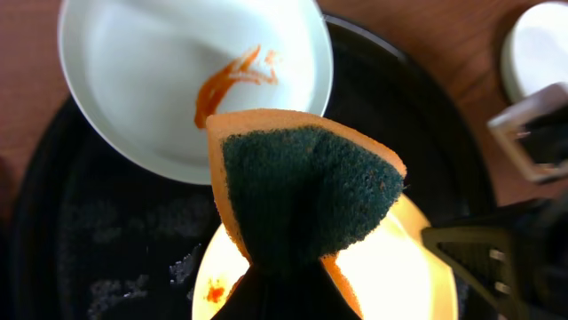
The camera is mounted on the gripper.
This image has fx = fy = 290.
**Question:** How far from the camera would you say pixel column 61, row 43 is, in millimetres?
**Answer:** Looks like 189 mm.

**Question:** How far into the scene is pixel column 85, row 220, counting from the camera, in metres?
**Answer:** The camera is 0.196 m from pixel column 85, row 220.

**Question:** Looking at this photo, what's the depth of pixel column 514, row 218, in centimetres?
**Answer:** 15.2 cm or so.

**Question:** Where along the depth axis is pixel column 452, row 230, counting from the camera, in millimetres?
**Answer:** It's about 186 mm away.

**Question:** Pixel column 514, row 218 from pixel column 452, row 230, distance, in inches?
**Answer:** I get 1.5 in.

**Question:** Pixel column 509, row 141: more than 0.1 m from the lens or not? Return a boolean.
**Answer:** True

